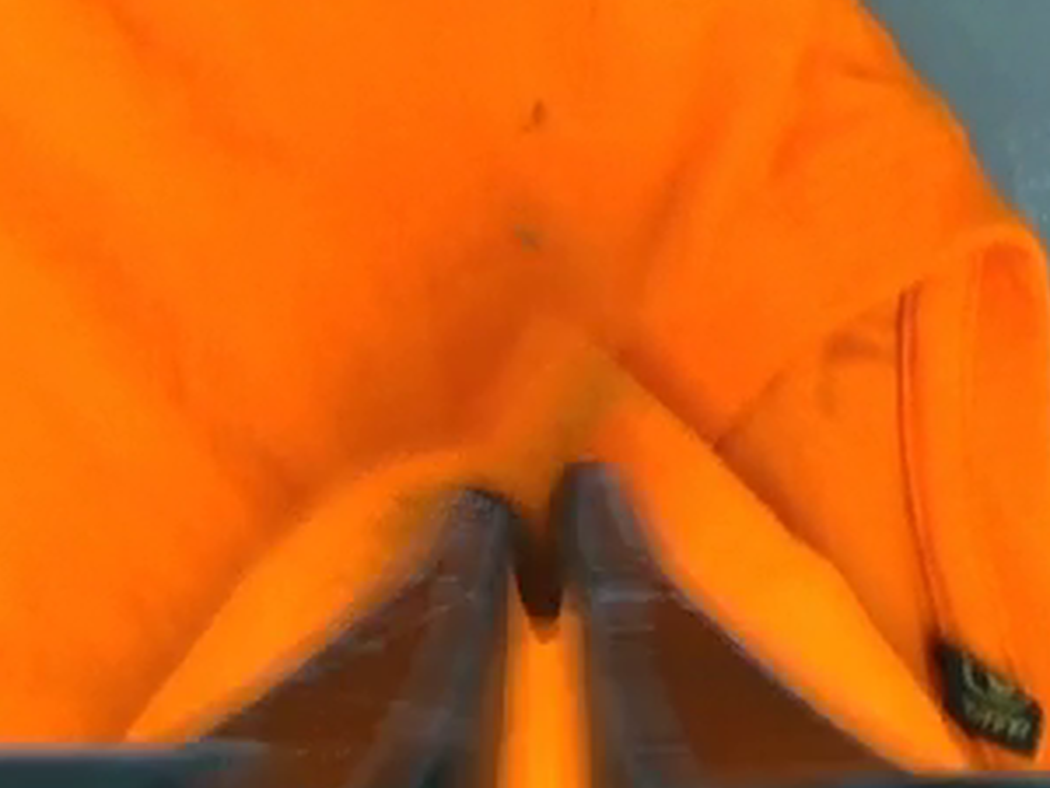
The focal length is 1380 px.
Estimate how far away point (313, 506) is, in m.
0.227
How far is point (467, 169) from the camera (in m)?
0.212
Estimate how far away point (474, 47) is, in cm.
20.7
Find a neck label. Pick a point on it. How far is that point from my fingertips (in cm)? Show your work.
Where the fingertips would meet: pixel (542, 492), depth ≈ 14.9 cm
Neck label: pixel (985, 695), depth ≈ 22.0 cm
Ahead = object depth − fingertip depth = 22.0 − 14.9 = 7.1 cm
Right of the fingertips ≈ 6.9 cm
Down from the fingertips ≈ 4.2 cm
Distance = √(ahead² + right² + down²) = √(7.1² + 6.9² + 4.2²) = 10.8 cm
